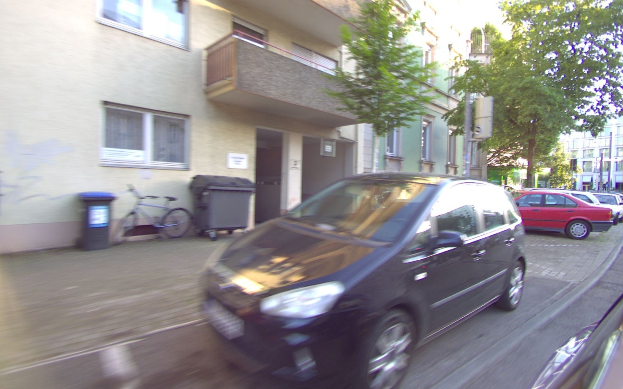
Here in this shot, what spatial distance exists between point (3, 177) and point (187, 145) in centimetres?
340

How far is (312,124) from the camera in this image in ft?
35.2

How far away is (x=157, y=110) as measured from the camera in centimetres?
737

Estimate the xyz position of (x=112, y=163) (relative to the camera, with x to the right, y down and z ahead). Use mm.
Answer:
(-4097, -554, 6785)

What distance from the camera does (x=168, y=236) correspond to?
7429 mm

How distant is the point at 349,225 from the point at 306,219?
1284 mm

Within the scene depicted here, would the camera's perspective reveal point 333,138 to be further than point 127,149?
Yes

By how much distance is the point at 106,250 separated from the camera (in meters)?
5.92

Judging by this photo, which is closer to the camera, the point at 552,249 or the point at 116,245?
the point at 116,245

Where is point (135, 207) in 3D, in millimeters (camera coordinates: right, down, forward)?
(-3621, 333, 6784)

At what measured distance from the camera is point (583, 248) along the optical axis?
26.2ft

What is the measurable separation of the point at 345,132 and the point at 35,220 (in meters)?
9.14

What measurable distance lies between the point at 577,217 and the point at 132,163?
12576mm

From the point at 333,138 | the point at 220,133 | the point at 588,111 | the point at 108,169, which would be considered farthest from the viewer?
the point at 588,111

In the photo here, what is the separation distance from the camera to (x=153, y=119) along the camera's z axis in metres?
7.61

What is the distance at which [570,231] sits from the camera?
392 inches

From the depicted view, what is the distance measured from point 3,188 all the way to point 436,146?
1721cm

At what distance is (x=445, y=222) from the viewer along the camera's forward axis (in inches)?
133

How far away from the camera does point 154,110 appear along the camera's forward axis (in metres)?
7.35

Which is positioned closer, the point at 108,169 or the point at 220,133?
the point at 108,169

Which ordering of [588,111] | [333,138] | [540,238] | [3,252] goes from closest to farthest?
[3,252], [540,238], [333,138], [588,111]

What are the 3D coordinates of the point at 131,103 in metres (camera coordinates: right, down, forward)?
(-3.78, -1.81, 6.95)

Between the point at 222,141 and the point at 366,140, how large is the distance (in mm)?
6427
